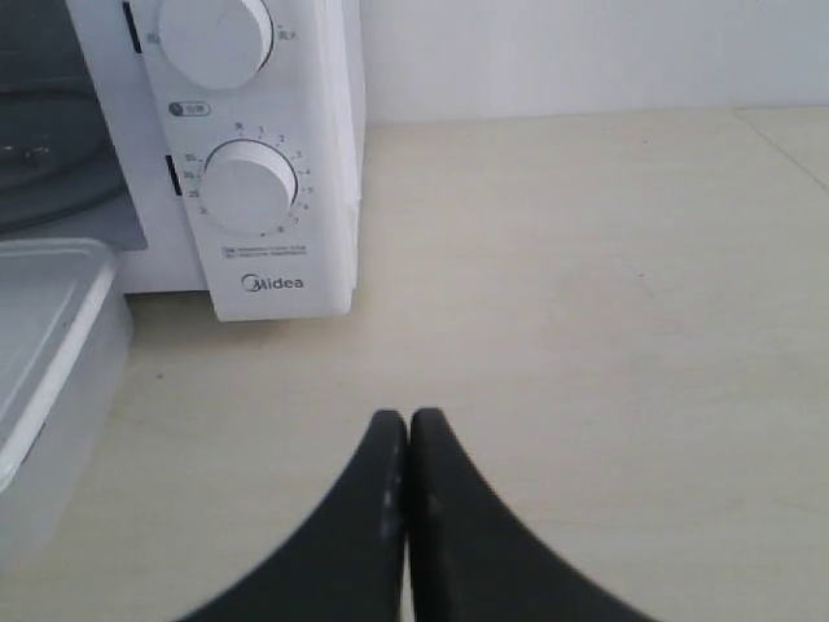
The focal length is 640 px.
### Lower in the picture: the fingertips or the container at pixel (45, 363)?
The fingertips

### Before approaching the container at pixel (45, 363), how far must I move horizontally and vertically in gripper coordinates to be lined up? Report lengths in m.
Left by 0.164 m; down by 0.065 m

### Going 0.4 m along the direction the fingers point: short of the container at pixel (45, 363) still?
No

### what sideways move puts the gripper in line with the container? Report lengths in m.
Left by 0.164 m

